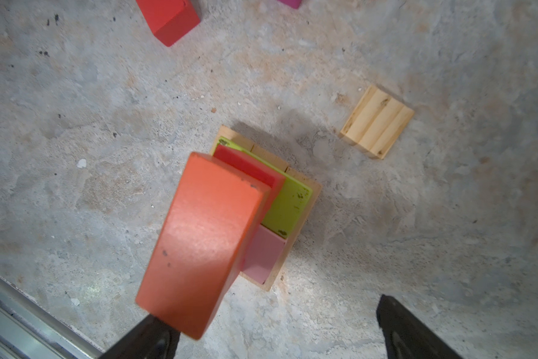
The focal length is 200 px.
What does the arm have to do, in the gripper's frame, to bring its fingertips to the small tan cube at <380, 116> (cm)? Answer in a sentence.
The gripper should go 6.1 cm to the right, 7.1 cm up and 6.1 cm forward.
